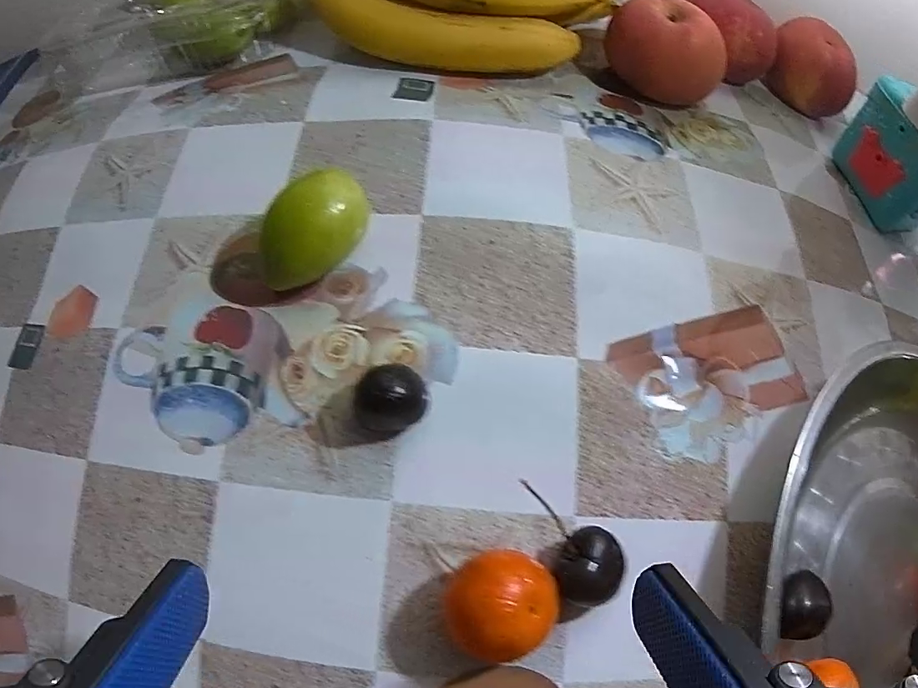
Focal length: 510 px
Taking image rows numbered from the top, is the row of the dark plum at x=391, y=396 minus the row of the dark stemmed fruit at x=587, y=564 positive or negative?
Negative
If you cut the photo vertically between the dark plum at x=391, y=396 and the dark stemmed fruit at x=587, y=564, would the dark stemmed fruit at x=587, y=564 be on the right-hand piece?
Yes
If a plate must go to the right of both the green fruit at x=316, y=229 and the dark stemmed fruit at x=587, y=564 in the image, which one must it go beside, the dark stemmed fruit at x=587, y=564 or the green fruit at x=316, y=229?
The dark stemmed fruit
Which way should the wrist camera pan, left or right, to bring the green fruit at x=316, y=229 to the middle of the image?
Left
